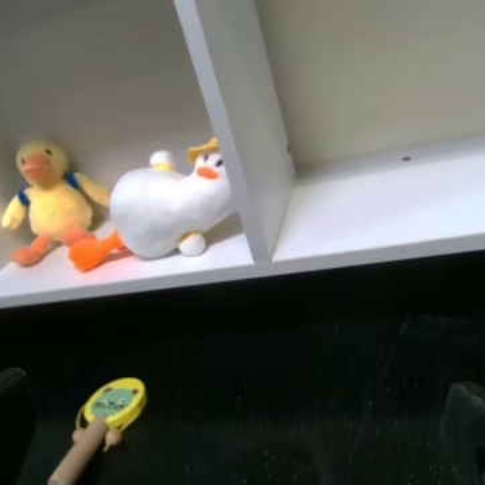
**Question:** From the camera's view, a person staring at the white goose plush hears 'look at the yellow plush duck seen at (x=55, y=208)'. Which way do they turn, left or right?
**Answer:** left

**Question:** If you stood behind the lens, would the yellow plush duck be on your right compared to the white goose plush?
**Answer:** no

